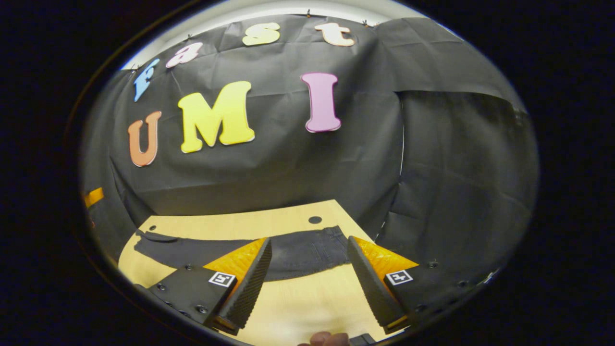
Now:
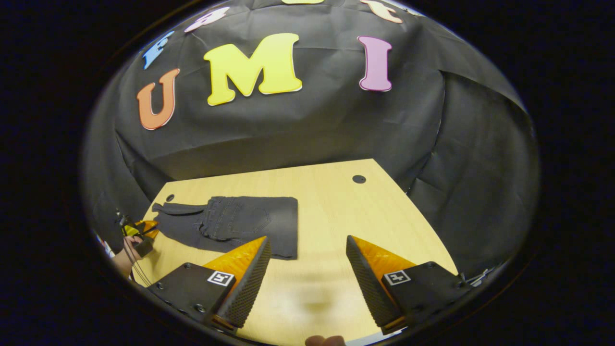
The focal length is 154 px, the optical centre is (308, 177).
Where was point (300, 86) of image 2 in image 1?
[252, 136]
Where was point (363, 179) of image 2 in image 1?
[319, 220]
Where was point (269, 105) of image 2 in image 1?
[229, 155]
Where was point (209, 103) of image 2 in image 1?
[183, 150]
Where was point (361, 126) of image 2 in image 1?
[315, 168]
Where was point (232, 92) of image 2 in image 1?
[200, 142]
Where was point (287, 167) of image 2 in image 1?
[250, 211]
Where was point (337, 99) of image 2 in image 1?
[287, 145]
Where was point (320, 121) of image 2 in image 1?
[274, 167]
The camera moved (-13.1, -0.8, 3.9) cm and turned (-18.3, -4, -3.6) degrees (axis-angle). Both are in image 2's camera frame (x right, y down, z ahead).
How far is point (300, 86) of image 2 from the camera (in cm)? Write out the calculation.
In image 1: (252, 136)
Lens distortion: too large to triangulate
Depth ≈ 43.2 cm
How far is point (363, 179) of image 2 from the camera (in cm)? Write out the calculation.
In image 1: (319, 220)
Lens distortion: too large to triangulate
Depth ≈ 57.1 cm
